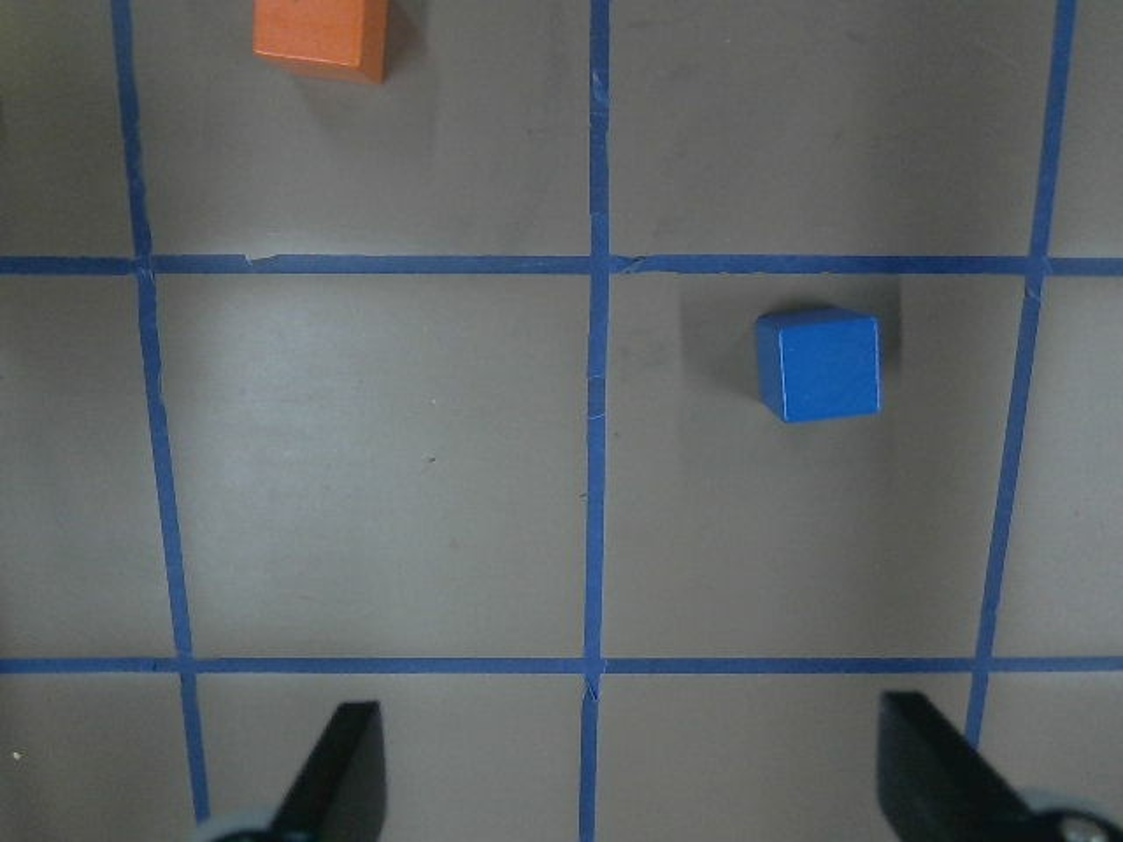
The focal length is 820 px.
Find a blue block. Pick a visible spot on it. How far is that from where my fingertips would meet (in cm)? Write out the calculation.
Where the fingertips would meet: pixel (625, 714), depth ≈ 16.0 cm
Blue block: pixel (816, 355), depth ≈ 40.5 cm
Forward = object depth - fingertip depth = 40.5 - 16.0 = 24.5 cm
Right of the fingertips ≈ 11.3 cm
Down from the fingertips ≈ -9.0 cm
Straight-line distance = √(forward² + right² + down²) = √(24.5² + 11.3² + (-9.0)²) = 28.4 cm
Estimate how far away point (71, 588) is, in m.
0.483
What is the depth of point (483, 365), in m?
0.455
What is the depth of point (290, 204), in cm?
43.4
